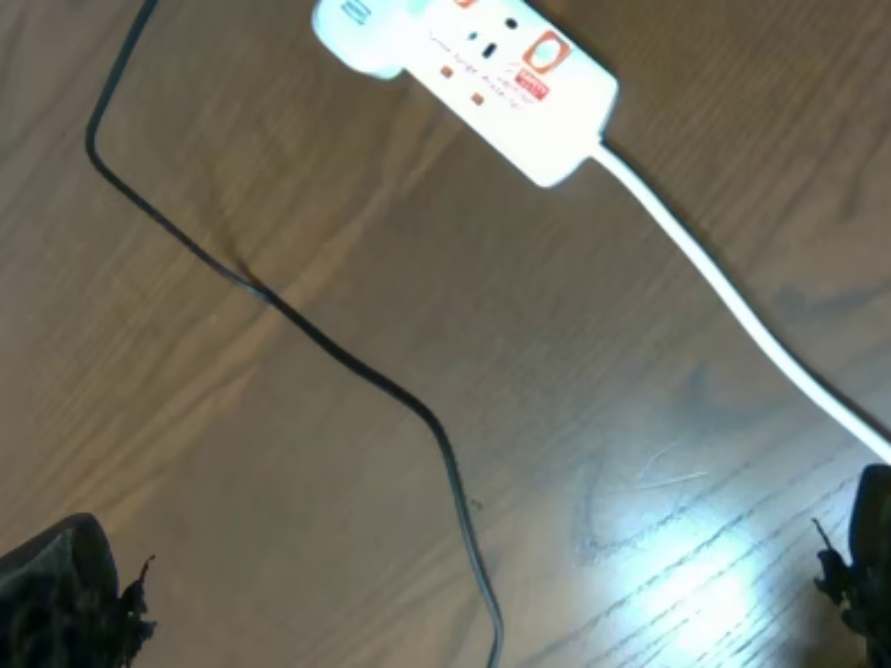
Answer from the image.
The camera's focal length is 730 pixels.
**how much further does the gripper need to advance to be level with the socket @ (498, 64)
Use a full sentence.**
Ignoring sideways offset, the socket @ (498, 64) is ahead of the fingertips along the approach axis by 317 millimetres.

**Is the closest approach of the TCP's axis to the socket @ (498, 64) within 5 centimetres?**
Yes.

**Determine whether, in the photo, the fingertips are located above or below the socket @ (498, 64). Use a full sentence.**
The fingertips appear below the socket @ (498, 64) in the photo.

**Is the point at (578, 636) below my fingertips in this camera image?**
Yes.

